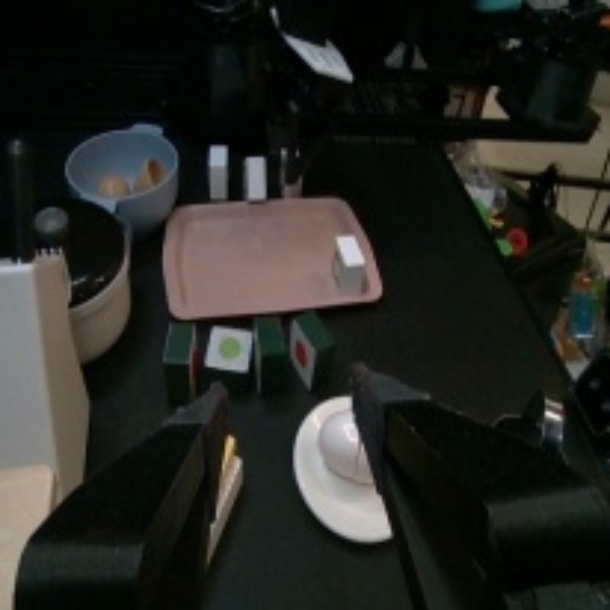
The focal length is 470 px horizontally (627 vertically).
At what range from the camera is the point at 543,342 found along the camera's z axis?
0.519 m

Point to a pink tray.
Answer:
(253,262)

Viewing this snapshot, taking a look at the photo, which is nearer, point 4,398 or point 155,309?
point 4,398

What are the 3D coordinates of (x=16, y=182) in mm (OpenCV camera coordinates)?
(-187, -60, 291)

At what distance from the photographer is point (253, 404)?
430 millimetres

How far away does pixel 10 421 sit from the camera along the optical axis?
0.291 m

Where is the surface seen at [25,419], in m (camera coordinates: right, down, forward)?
(-0.184, 0.056, 0.293)

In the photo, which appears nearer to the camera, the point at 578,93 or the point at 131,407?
the point at 131,407

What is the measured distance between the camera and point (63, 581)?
0.054 meters

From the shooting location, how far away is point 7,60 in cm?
77.7

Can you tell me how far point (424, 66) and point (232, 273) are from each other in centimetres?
45.0

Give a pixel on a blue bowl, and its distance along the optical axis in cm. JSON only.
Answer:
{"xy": [122, 167], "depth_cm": 59.1}

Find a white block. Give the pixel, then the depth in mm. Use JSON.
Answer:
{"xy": [350, 250], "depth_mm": 525}

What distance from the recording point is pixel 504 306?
0.549 metres

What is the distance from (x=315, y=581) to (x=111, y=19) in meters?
0.748

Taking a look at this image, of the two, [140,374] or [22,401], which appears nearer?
[22,401]

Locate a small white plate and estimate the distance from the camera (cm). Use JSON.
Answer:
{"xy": [350, 493], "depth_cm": 37.5}

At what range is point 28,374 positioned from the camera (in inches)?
11.42

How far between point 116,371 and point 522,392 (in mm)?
400

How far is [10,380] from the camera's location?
0.944 ft

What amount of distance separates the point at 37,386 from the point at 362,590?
0.826 ft
